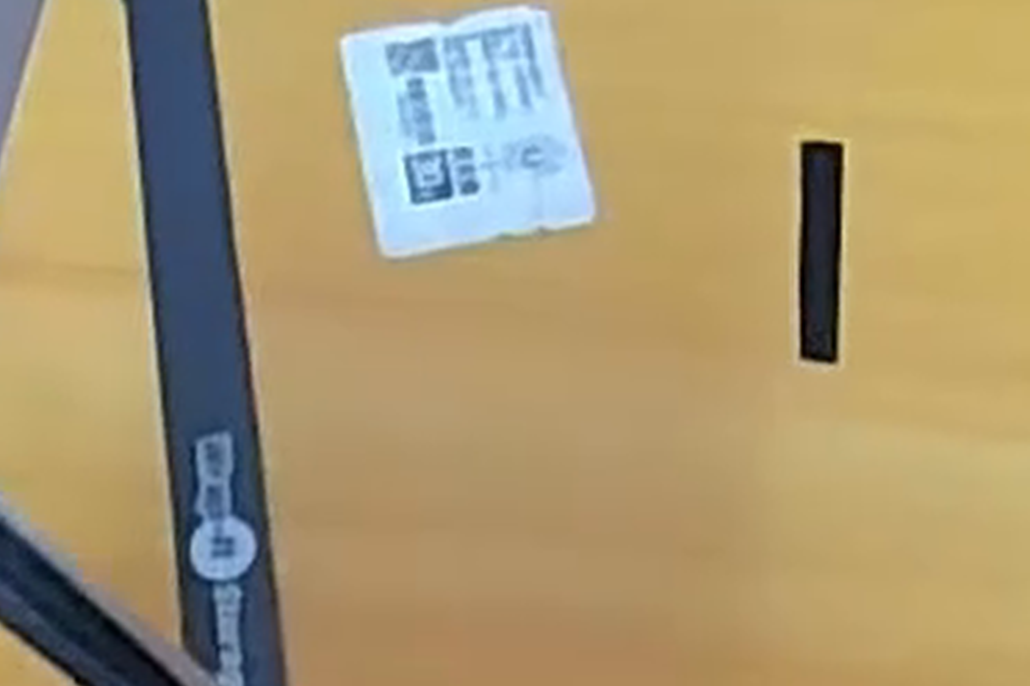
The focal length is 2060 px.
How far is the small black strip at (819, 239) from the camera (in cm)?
45.5
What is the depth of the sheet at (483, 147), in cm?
46.7
